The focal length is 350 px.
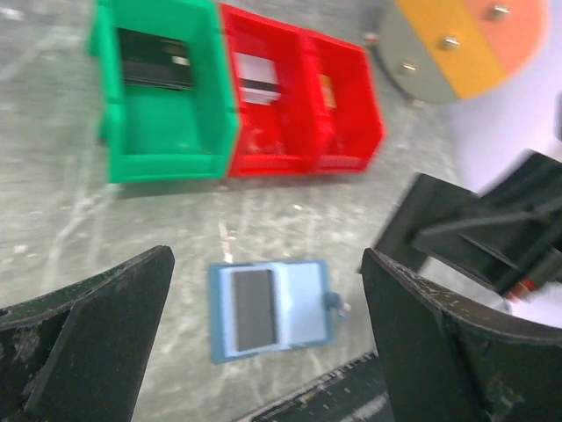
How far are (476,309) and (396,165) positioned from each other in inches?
22.75

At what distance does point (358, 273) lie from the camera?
0.519 metres

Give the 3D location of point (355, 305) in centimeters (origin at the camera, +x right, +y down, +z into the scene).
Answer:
(11.0, 13.4, 50.1)

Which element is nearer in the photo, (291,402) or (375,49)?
(291,402)

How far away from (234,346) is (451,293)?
1.035 feet

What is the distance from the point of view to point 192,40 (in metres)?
0.395

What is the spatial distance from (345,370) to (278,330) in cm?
13.2

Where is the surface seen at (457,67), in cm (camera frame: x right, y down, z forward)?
(30.3, -24.9, 58.0)

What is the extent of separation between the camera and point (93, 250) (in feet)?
1.056

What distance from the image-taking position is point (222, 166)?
1.223ft

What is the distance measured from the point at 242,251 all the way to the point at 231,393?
0.510ft

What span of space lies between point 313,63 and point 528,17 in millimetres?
327

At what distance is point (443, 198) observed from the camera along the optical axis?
0.233m

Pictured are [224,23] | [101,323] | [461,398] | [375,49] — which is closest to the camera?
[461,398]

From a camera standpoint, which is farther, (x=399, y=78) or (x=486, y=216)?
(x=399, y=78)

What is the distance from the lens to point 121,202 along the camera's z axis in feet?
1.130

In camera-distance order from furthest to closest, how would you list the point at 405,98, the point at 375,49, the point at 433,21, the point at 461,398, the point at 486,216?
the point at 405,98 > the point at 375,49 > the point at 433,21 > the point at 486,216 > the point at 461,398

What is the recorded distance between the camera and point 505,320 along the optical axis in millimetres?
77

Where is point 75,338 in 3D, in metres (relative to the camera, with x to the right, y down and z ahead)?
(-0.051, 0.031, 0.084)

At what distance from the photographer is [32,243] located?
296 millimetres

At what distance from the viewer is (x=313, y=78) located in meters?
0.429

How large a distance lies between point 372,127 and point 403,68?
0.212 meters

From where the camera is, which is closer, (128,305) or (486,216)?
(128,305)
